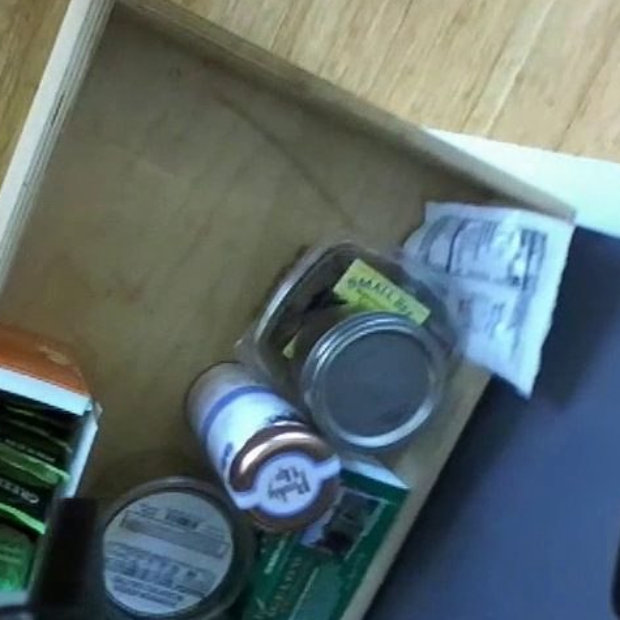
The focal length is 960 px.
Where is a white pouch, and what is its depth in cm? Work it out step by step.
Position in the image: (501, 282)
Edges: (411, 274), (554, 310)
Apparent span = sqrt((554 - 411)^2 + (310 - 274)^2) = 147 px
Real span ≈ 9.8 cm
Distance = focal length * real span / apparent span = 960 * 9.8 / 147 = 64.0 cm
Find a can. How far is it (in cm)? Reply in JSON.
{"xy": [261, 450], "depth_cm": 56.6}
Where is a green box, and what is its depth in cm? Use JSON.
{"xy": [319, 568], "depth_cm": 66.7}
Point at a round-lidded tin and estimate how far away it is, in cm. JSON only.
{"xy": [172, 552], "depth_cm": 65.9}
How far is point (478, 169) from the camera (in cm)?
57.9
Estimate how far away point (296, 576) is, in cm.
66.6
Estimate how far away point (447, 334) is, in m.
0.637
